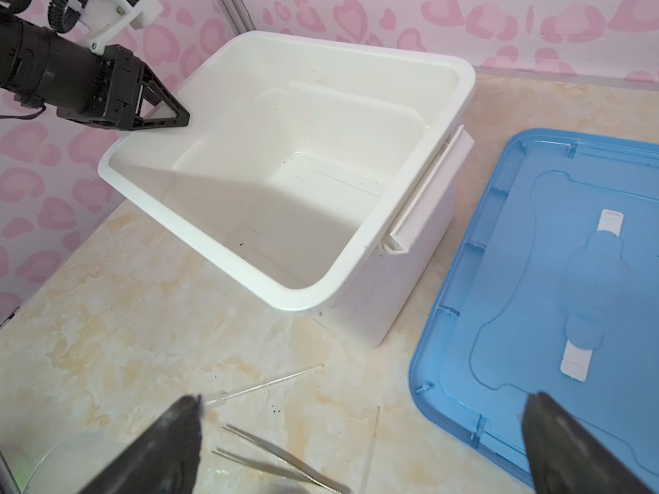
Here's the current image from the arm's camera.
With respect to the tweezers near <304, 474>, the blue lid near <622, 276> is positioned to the right in the frame.
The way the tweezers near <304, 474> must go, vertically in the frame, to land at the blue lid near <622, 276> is up.
